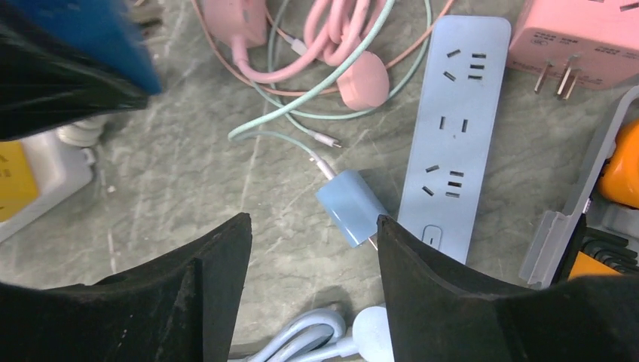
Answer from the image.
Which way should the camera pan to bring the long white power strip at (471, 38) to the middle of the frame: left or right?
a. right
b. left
a
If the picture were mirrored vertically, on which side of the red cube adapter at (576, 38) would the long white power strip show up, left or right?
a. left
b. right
a
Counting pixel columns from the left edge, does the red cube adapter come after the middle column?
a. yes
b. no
a
